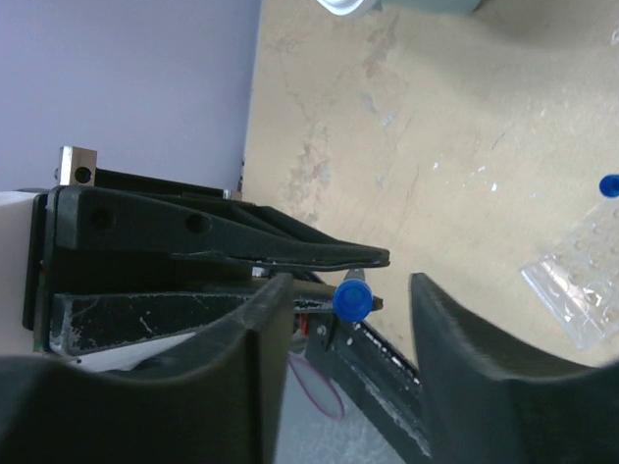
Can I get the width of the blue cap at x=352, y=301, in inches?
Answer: 0.5 inches
